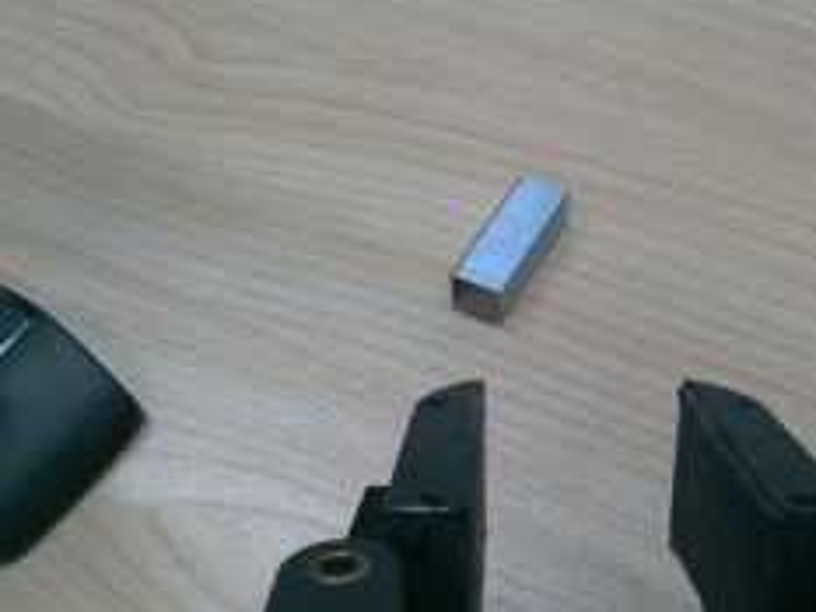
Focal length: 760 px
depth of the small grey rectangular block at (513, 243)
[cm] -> around 16.7cm
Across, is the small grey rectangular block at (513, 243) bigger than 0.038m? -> no
